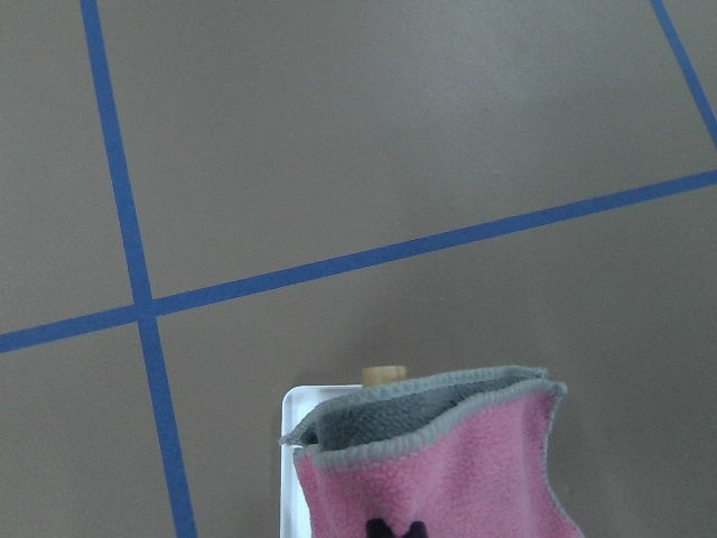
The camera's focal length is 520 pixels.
- Please report the distance between the lens and the spot at pixel (98, 379). Report lengths in cm. Number only.
= 27.9
- Give the depth of the spot at pixel (21, 57) relative to the camera. Report lengths in cm. Number only.
= 31.9
- What's the distance from my viewpoint to the spot at pixel (249, 355)? Report lengths in cm. Number only.
= 29.2
- Give me the range from the camera to the spot at pixel (90, 87). Report lengths in cm. Number only.
= 31.9
- Distance of the spot at pixel (118, 333) from the lens? Report lengths in cm. Number only.
= 28.6
- Could you estimate how far the spot at pixel (31, 266) is from the camera? Report lengths in cm. Number only.
= 28.9
- What's the depth of the spot at pixel (368, 450) in this frame? Report lengths in cm. Number only.
= 14.6
